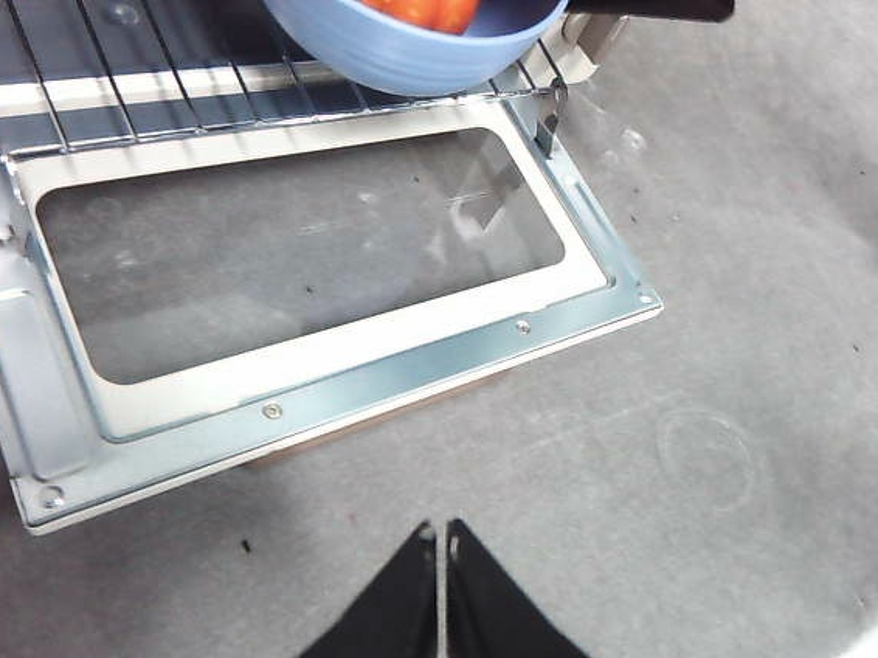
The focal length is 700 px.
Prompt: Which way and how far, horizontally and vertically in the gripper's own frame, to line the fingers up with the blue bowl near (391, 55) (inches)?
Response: 0.8 inches left and 3.5 inches up.

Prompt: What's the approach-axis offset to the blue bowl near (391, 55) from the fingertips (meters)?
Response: 0.171 meters.

